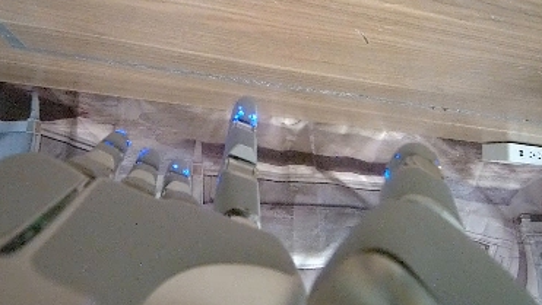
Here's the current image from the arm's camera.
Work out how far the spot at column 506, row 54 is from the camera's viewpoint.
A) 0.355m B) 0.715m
A)

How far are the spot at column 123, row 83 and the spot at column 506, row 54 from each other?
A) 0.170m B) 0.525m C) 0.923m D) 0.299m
B)

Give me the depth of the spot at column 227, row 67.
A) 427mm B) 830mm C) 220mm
A)

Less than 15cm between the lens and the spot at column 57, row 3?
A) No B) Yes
A)

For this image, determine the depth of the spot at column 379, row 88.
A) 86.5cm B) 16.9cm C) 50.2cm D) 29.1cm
C)

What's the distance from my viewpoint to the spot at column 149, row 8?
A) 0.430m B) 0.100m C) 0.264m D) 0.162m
C)

